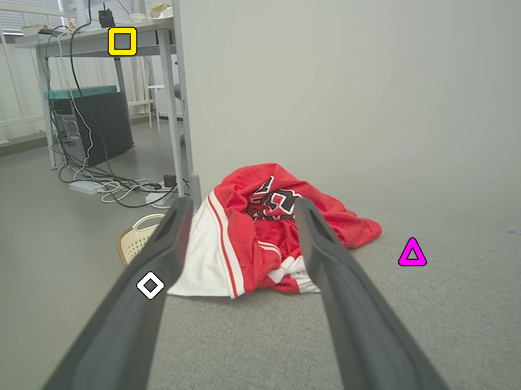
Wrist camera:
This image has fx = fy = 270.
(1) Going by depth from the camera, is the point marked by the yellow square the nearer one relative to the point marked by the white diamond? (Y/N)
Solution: N
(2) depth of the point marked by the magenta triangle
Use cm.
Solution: 35.1
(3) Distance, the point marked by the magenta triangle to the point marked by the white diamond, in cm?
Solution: 36.6
